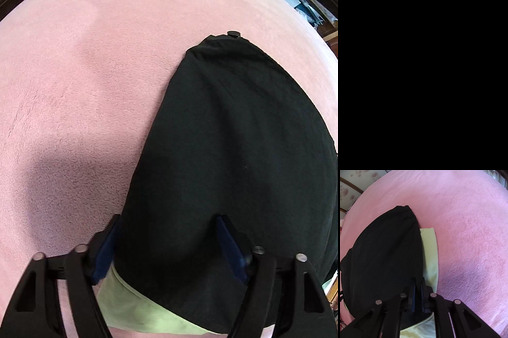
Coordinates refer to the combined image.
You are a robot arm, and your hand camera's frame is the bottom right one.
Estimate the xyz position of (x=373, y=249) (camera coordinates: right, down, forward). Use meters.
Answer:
(-0.114, -0.013, 0.152)

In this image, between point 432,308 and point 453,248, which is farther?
point 453,248

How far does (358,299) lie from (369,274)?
9.6 centimetres

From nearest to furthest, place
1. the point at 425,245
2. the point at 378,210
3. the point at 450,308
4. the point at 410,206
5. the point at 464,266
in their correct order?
the point at 450,308, the point at 464,266, the point at 425,245, the point at 410,206, the point at 378,210

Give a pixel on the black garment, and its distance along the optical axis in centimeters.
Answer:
[385, 254], 14.1 centimeters

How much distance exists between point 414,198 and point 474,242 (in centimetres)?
17.3

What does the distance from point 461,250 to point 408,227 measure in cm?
10.4

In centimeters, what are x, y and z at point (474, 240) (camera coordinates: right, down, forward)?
(8.2, -2.3, 10.6)

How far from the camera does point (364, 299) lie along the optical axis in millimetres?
129

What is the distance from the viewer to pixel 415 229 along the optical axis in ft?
0.458

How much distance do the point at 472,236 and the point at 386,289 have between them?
0.574 feet

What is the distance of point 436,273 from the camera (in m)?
0.114

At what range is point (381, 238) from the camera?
152 millimetres

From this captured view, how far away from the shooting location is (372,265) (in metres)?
0.142

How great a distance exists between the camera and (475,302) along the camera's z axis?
3.42 inches

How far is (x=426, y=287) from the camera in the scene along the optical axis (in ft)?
0.283

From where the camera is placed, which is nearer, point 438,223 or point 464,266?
point 464,266

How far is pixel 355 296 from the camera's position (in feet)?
0.449
